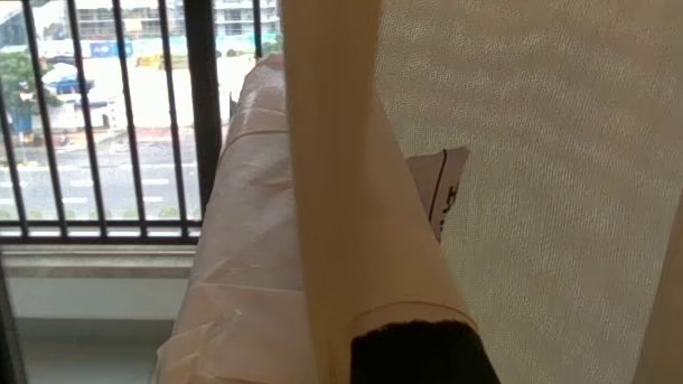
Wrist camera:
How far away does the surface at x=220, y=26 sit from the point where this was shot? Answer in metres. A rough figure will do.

approximately 1.88m

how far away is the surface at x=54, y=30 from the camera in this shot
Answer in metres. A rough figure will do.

approximately 1.84m

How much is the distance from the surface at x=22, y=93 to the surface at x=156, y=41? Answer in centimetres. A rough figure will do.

approximately 42cm

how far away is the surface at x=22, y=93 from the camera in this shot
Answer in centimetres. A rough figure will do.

approximately 192cm

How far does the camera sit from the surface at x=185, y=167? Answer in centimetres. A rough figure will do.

approximately 206cm

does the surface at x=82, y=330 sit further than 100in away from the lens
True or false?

false

